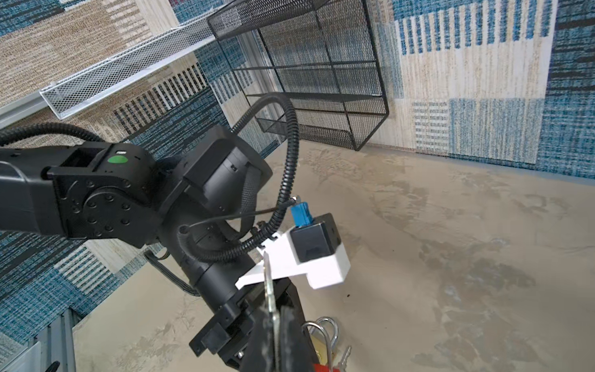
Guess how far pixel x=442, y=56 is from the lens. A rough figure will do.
49cm
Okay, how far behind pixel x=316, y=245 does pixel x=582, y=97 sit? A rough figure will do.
19cm
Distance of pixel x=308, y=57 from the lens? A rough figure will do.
66cm
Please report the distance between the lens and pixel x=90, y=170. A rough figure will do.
20cm
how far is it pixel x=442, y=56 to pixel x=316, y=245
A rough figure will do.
44cm
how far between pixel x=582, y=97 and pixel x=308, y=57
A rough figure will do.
48cm
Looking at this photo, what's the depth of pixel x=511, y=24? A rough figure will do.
41cm
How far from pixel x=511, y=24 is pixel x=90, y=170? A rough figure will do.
55cm
